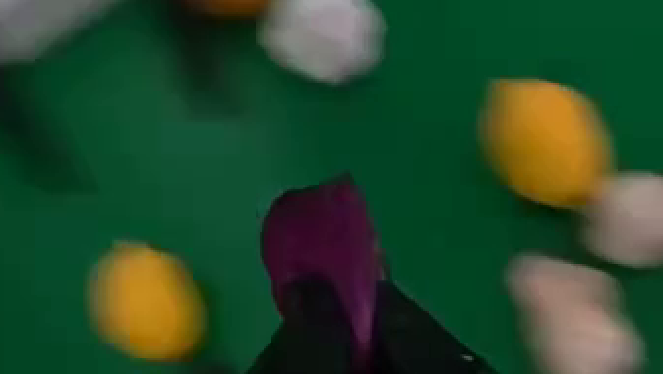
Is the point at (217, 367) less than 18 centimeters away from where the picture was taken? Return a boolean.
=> false
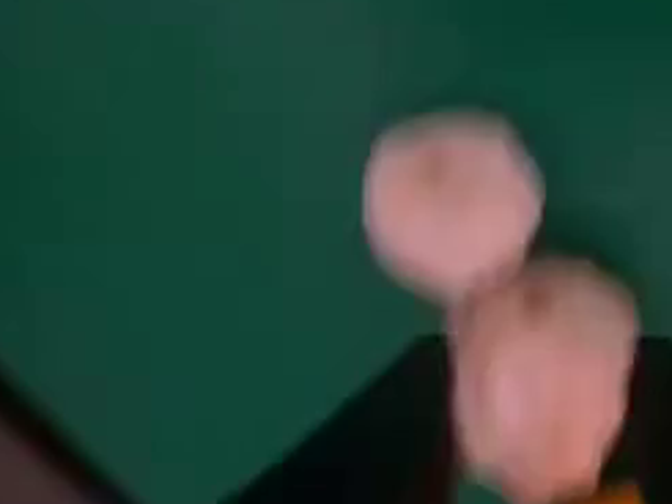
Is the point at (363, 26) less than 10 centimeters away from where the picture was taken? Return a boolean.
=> false
